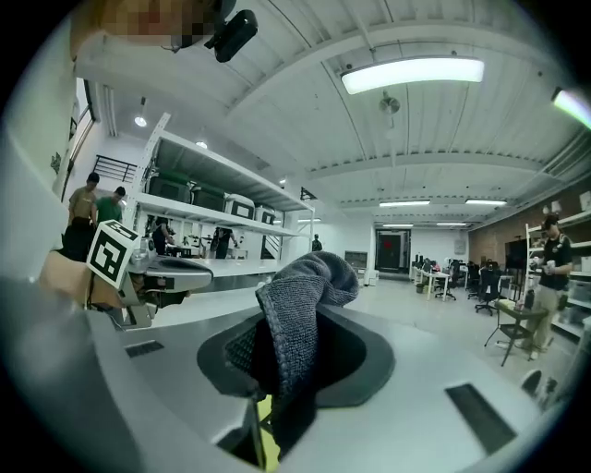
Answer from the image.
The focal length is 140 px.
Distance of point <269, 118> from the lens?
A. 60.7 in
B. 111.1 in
A

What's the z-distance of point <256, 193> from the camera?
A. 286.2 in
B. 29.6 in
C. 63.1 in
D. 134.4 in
C

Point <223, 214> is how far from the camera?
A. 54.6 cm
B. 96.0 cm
B

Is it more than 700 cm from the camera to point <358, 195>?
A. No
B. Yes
A

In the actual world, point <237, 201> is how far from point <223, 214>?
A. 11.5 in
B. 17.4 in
A

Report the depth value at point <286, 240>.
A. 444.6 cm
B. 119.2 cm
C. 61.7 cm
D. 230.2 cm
D

